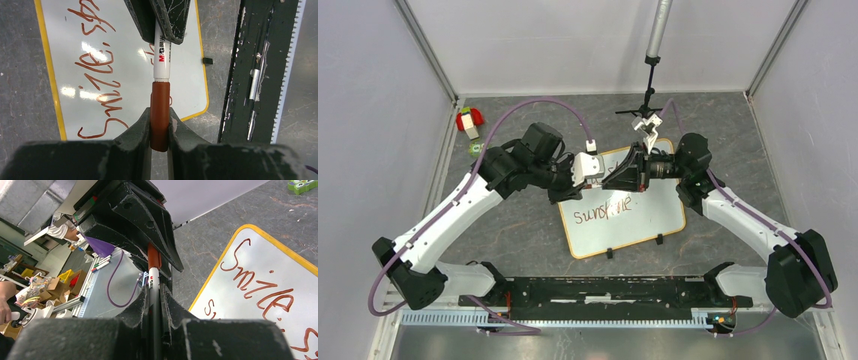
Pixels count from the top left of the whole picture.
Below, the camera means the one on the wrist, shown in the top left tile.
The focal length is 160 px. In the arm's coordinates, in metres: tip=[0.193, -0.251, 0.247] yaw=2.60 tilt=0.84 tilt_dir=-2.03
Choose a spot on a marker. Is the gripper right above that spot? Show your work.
Marker: pixel (162, 63)
Spot straight below the gripper: (169, 93)
Gap right in the image ~ 0.007 m (measured in the arm's xy plane; from this camera angle, the point appears left of the landing spot)
Gap up in the image ~ 0.037 m
Image right, in the arm's axes = (cos(yaw), sin(yaw)) = (cos(2.60), sin(2.60)) = (-0.857, 0.516)
Image up, in the arm's axes = (-sin(yaw), cos(yaw)) = (-0.516, -0.857)
Move = gap right * image right + gap up * image up = 0.007 * (-0.857, 0.516) + 0.037 * (-0.516, -0.857) = (-0.025, -0.028) m
New position = tip + move = (0.193, -0.251) + (-0.025, -0.028) = (0.168, -0.279) m
Length of the move = sqrt((-0.025)**2 + (-0.028)**2) = 0.038 m
Lined up (within 0.02 m)? 0.038 >= 0.02, so no
